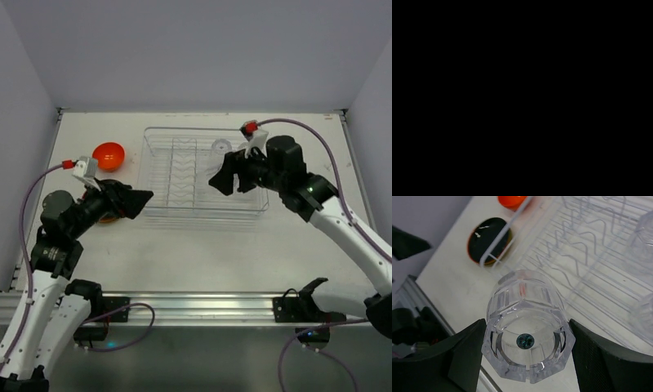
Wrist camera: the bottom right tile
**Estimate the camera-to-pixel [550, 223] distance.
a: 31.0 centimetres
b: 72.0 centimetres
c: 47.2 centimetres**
c

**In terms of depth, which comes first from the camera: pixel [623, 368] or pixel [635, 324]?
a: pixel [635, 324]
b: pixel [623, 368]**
b

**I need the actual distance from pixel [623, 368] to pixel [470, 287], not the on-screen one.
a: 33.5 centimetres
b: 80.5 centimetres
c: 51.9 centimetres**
c

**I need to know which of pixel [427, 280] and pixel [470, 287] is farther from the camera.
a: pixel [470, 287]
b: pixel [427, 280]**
b

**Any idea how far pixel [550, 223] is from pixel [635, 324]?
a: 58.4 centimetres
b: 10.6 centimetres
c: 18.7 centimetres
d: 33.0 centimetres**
d

